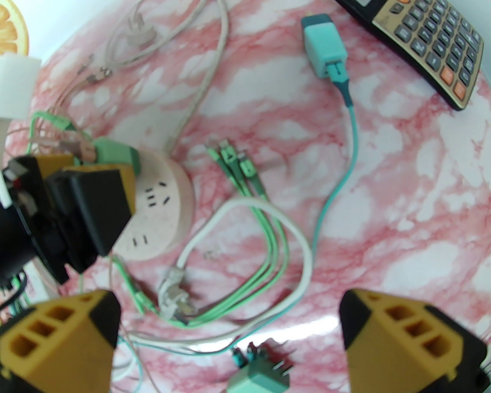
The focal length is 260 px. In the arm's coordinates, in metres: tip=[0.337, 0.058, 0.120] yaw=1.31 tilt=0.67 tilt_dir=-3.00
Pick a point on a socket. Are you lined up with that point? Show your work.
Socket: pixel (161, 223)
Spot straight below the gripper: (275, 263)
Gap right in the image ~ -0.089 m
Gap up in the image ~ 0.033 m
Image right, in the arm's axes = (cos(yaw), sin(yaw)) = (cos(1.31), sin(1.31)) = (0.258, 0.966)
Image up, in the arm's axes = (-sin(yaw), cos(yaw)) = (-0.966, 0.258)
Move = gap right * image right + gap up * image up = -0.089 * (0.258, 0.966) + 0.033 * (-0.966, 0.258) = (-0.055, -0.077) m
Goal = tip + move = (0.337, 0.058) + (-0.055, -0.077) = (0.282, -0.019) m
Length of the move = sqrt((-0.055)**2 + (-0.077)**2) = 0.095 m
Lined up (within 0.02 m)? 0.095 >= 0.02, so no
